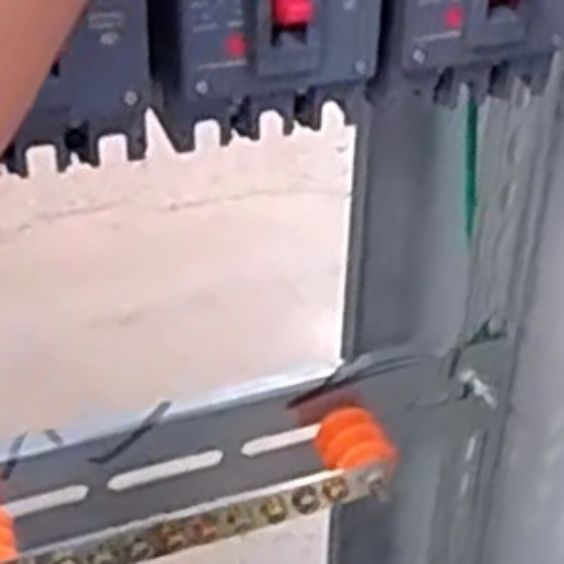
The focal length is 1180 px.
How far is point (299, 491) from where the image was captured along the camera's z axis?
59.4 centimetres

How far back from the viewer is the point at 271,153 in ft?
6.069

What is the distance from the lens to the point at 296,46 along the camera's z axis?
41.0cm

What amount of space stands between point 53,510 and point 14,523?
2.0 centimetres

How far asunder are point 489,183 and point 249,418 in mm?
174

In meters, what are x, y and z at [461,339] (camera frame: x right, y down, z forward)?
(0.098, 0.031, 0.637)

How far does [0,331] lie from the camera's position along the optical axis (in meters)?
1.608

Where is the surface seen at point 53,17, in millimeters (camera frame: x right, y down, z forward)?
(-56, -65, 295)

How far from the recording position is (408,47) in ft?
1.425

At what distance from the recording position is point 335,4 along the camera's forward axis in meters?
0.413

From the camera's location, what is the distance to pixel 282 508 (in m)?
0.589

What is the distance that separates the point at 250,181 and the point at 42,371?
18.84 inches

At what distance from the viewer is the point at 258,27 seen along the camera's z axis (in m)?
0.401

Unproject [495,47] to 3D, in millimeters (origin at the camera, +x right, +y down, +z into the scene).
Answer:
(81, -89, 443)

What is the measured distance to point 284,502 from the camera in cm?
59.0
